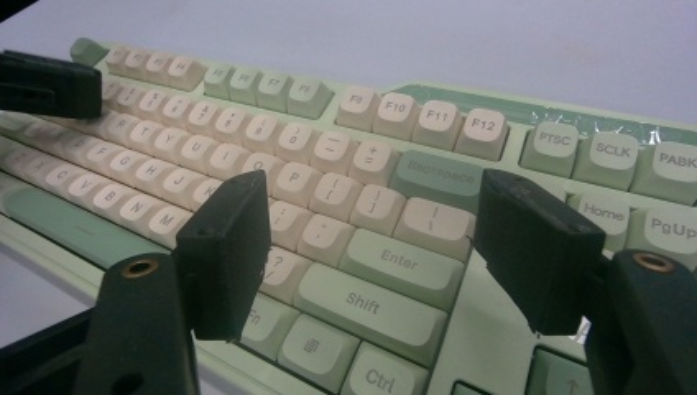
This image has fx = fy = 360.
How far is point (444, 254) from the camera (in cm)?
12.5
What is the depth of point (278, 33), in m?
0.282
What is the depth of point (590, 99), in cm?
19.2
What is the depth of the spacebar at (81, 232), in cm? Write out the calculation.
Actual span ~ 1.8 cm
Opposite edges: (73, 251), (91, 213)
Span in the image = sqrt((91 - 73)**2 + (251 - 213)**2) = 42 px
Depth = focal length * actual span / span in the image = 360 * 1.8 / 42 = 15.4 cm
